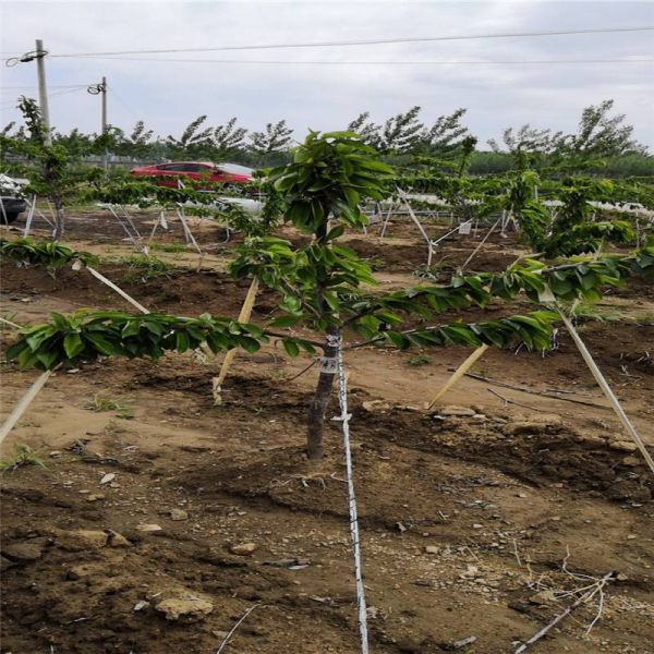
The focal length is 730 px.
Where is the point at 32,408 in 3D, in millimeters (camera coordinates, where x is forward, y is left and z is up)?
(4828, 1963, -541)

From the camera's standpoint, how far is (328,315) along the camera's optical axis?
332 cm

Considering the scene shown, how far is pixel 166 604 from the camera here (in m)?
2.52

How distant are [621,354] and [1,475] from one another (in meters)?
5.02

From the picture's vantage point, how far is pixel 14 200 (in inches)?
620

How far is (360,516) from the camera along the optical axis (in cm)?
339

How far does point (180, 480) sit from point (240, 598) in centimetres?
121

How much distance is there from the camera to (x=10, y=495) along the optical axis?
3.49m

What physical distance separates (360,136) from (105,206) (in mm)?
10352

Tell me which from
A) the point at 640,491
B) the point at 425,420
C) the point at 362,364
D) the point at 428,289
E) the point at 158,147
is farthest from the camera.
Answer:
the point at 158,147

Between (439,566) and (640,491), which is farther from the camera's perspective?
(640,491)

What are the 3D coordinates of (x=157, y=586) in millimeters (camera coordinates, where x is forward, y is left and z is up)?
(2670, 624, -957)

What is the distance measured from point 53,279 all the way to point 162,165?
14552 millimetres

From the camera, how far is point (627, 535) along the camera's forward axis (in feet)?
11.1

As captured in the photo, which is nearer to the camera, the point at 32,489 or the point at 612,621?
the point at 612,621

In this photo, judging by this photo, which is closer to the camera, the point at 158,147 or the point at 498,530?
the point at 498,530

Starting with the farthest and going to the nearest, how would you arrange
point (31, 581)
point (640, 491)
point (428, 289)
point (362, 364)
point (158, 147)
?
point (158, 147) > point (362, 364) > point (640, 491) > point (428, 289) > point (31, 581)

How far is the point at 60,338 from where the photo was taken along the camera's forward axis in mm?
2398

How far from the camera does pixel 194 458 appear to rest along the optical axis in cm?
407

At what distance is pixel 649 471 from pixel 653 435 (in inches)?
31.5

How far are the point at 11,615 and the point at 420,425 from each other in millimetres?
2685

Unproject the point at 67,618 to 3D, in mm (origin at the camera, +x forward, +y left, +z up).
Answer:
(2477, 888, -996)

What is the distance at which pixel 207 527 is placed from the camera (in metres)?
3.29
